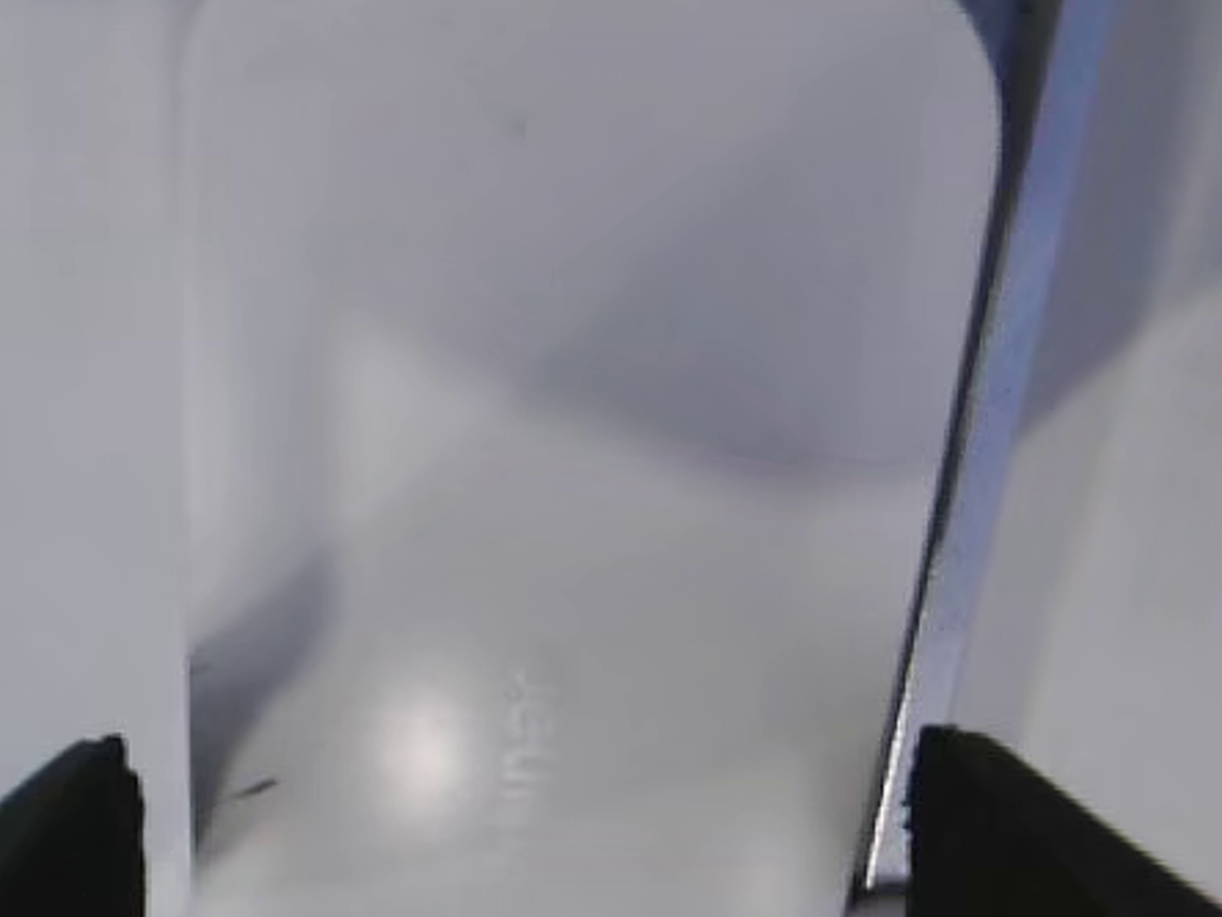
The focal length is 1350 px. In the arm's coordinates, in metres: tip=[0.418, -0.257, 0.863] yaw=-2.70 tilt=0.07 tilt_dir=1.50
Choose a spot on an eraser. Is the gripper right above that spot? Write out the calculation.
Eraser: at (568, 560)
Going straight down, the gripper lands at: (519, 819)
Error right in the picture ≈ 0.003 m
Error up in the picture ≈ 0.026 m
Picture right, in the arm's axes = (cos(yaw), sin(yaw)) = (cos(-2.70), sin(-2.70)) = (-0.904, -0.427)
Picture up, in the arm's axes = (-sin(yaw), cos(yaw)) = (0.427, -0.904)
Move = error right × picture right + error up × picture up = 0.003 × (-0.904, -0.427) + 0.026 × (0.427, -0.904) = (0.008, -0.025) m
Goal = tip + move = (0.418, -0.257) + (0.008, -0.025) = (0.426, -0.282) m
Length of the move = √(0.008² + (-0.025)²) = 0.026 m
Lined up (within 0.02 m)? 0.026 ≥ 0.02, so no
